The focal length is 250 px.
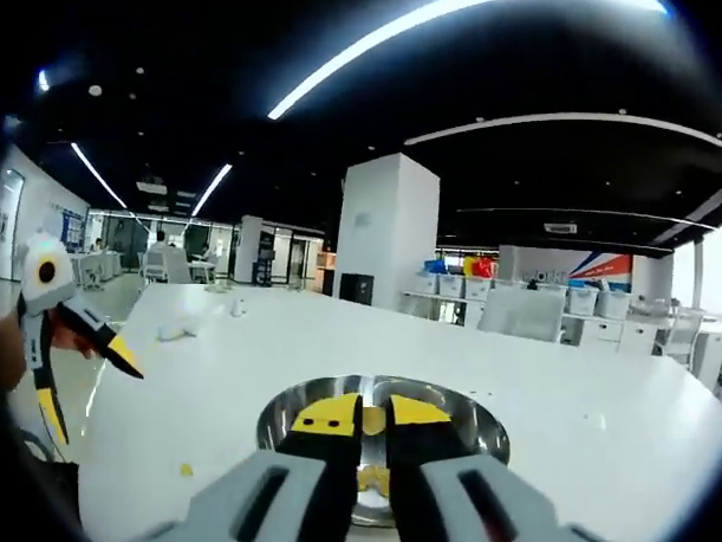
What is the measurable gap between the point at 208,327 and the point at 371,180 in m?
3.095

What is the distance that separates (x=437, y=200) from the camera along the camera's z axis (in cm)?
361.7

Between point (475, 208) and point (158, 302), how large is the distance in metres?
5.433

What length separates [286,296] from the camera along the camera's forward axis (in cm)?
146.0

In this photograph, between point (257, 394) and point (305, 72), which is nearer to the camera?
point (257, 394)

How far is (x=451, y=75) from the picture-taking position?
1655mm

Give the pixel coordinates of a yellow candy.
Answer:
[373, 421]

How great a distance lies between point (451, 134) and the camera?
102.41 inches

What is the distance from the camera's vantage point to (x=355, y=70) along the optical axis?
1798mm

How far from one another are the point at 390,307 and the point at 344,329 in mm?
2106

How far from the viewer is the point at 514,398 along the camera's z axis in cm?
34.8

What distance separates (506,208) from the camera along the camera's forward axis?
446.6 cm

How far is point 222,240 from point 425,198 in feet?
18.273

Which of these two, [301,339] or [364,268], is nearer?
[301,339]

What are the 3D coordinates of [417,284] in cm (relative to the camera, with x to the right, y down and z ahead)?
(65.0, 15.5, 280.5)

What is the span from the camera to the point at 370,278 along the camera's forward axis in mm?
2987

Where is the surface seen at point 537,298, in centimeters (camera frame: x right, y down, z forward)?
(89.5, 13.8, 103.4)

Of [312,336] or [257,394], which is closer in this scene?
[257,394]

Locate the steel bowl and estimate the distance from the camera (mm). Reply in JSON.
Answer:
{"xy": [479, 421], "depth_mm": 173}
